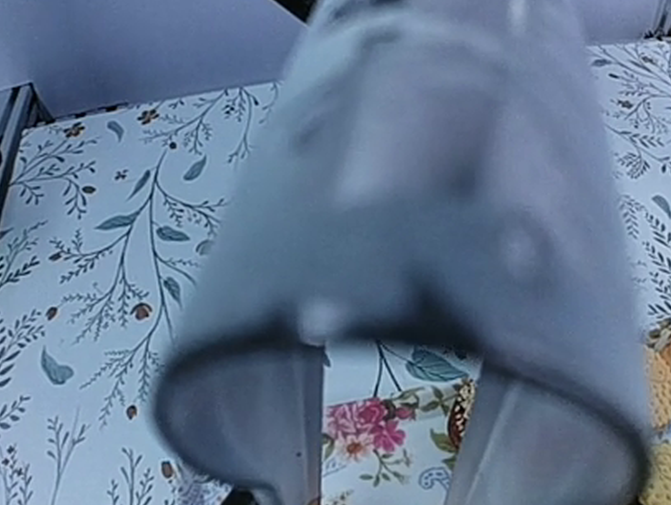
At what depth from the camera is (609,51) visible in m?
0.49

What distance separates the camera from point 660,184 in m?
0.36

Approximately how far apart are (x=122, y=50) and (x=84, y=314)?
28.0 cm

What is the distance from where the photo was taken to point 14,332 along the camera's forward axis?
29.1 cm

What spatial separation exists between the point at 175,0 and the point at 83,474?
15.18 inches

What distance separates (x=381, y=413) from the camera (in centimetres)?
26.0

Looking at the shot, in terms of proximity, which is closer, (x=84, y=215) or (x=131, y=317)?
(x=131, y=317)

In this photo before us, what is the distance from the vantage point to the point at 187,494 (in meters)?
0.23

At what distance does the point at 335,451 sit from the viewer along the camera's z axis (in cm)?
24.8

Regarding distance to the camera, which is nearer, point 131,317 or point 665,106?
point 131,317

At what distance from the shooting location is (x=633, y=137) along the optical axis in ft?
1.32

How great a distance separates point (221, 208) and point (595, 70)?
36.6 cm

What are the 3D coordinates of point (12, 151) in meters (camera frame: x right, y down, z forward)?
(-0.264, -0.076, 0.401)

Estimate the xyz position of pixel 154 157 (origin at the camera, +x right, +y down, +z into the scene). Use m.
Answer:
(-0.132, -0.066, 0.389)

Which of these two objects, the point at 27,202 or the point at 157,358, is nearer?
the point at 157,358

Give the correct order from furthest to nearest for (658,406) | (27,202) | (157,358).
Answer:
(27,202) > (157,358) > (658,406)

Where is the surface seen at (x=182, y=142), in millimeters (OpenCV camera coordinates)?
(-114, -79, 401)

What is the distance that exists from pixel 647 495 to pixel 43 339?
312 millimetres

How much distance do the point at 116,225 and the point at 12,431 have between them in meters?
0.15

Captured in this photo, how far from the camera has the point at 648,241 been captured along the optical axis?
32.9 centimetres

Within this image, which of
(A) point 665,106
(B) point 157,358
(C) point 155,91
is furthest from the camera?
(C) point 155,91

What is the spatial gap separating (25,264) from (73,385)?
0.10 meters

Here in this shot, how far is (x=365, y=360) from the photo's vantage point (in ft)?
0.93
